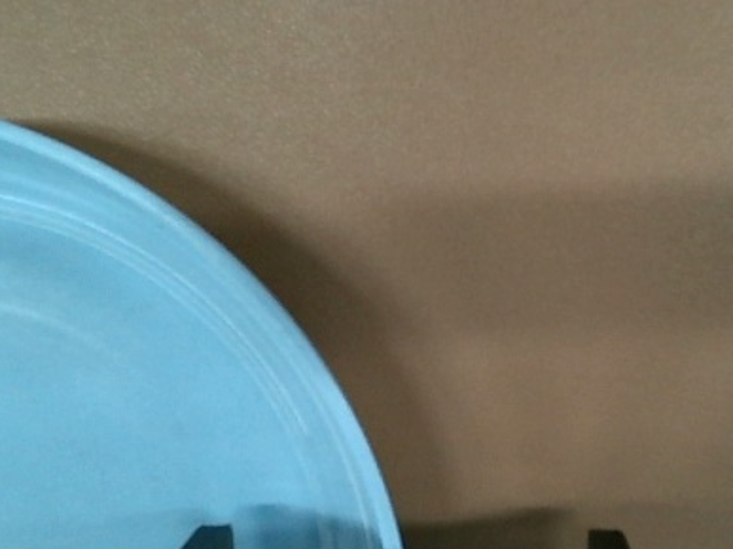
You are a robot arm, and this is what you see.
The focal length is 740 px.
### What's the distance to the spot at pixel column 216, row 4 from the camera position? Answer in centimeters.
About 15.2 centimeters.

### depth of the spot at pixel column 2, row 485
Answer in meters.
About 0.169 meters.

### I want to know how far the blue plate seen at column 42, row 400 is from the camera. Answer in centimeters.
About 16.4 centimeters.

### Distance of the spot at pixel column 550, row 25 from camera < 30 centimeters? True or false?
True.

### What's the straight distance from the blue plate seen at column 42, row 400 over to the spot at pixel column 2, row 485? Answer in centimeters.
About 2.2 centimeters.

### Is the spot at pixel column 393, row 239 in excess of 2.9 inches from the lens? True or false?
True.

